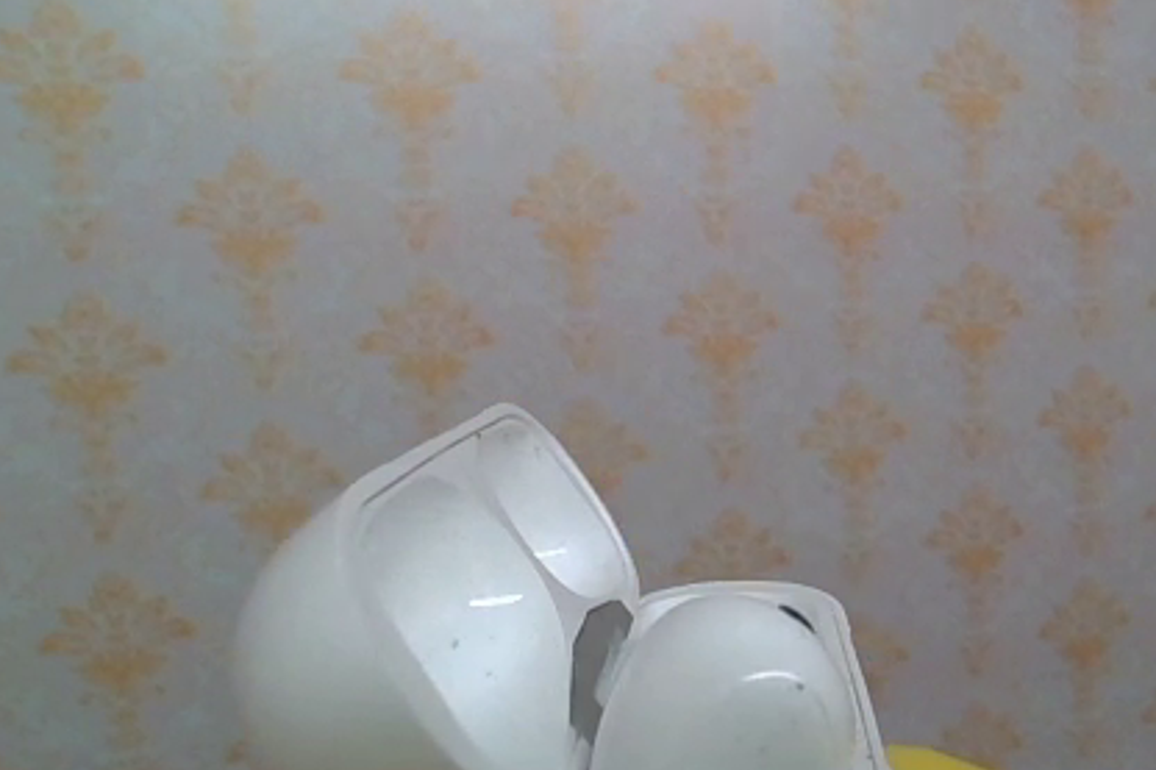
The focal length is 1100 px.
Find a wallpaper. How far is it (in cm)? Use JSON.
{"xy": [1015, 173], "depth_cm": 58.9}
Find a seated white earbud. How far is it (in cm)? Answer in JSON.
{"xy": [723, 749], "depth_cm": 6.5}
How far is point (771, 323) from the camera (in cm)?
55.8
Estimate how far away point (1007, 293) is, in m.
0.596
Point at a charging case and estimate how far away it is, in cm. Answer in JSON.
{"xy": [420, 685], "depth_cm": 6.0}
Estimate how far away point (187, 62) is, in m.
0.468
